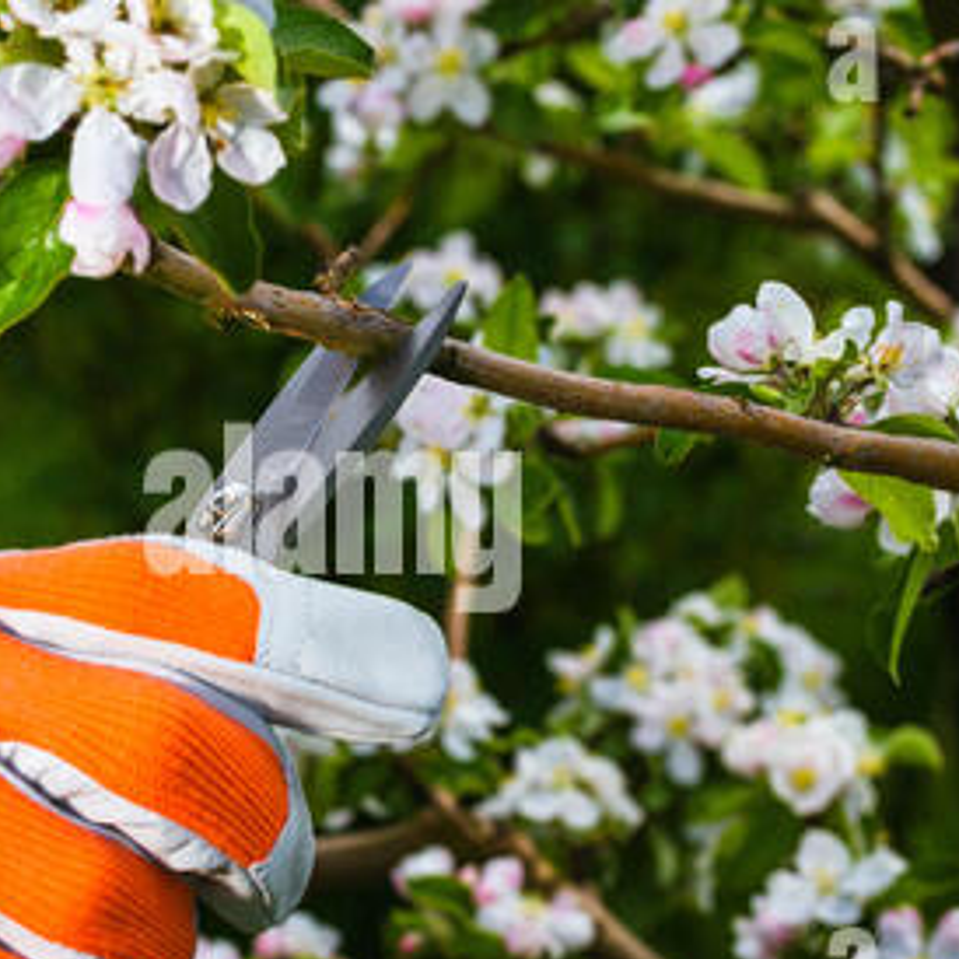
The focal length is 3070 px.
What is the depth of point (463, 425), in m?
0.86
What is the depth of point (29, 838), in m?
0.62
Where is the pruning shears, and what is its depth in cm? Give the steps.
Position in the image: (316, 432)
Edges: (215, 540), (456, 285)
Size in the image = sqrt((456 - 215)^2 + (540 - 285)^2) = 351 px
Actual size ≈ 7.5 cm
Depth = focal length * actual size / size in the image = 3070 * 7.5 / 351 = 65.6 cm
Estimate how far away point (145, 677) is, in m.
0.63
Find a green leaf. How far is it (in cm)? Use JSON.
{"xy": [12, 257], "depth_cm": 57.6}
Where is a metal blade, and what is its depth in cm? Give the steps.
Position in the image: (285, 425)
Edges: (201, 533), (407, 264)
Size in the image = sqrt((407 - 201)^2 + (533 - 264)^2) = 339 px
Actual size ≈ 7.3 cm
Depth = focal length * actual size / size in the image = 3070 * 7.3 / 339 = 66.1 cm
